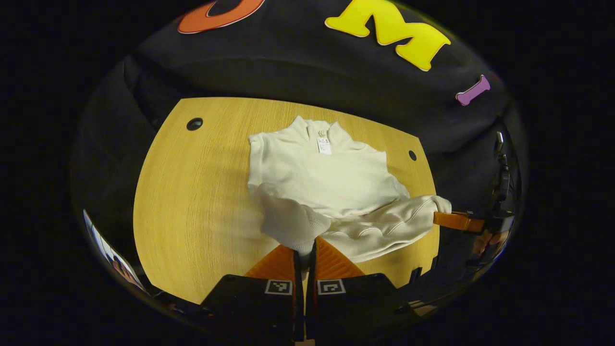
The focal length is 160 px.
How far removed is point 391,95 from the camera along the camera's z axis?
0.37 meters

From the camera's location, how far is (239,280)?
0.06m

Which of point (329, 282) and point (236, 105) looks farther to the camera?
point (236, 105)

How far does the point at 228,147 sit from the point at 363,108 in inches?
17.71

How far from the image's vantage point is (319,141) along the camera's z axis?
0.39 m

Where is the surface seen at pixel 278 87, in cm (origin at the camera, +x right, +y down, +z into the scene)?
(-8.2, -29.7, 37.4)

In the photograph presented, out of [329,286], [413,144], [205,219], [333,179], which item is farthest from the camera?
[413,144]

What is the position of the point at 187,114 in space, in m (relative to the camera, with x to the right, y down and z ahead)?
(-0.369, -0.219, 0.332)

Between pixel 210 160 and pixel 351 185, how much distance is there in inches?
13.57

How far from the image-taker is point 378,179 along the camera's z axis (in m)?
0.39

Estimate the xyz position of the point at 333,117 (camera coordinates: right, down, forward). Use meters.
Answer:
(0.084, -0.205, 0.436)

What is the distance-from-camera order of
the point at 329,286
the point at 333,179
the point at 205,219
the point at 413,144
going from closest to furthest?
the point at 329,286
the point at 205,219
the point at 333,179
the point at 413,144

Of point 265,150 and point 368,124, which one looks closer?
point 265,150

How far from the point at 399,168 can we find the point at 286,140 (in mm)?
366

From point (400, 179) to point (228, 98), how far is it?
0.62 m

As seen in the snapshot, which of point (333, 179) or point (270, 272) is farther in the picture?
point (333, 179)

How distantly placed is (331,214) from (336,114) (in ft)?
1.14

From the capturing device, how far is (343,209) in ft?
1.09

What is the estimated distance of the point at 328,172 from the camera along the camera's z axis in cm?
36.6

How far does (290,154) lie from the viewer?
13.87 inches

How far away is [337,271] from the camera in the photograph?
0.08 meters

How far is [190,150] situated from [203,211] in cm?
17.6

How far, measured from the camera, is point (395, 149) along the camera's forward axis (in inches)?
18.35
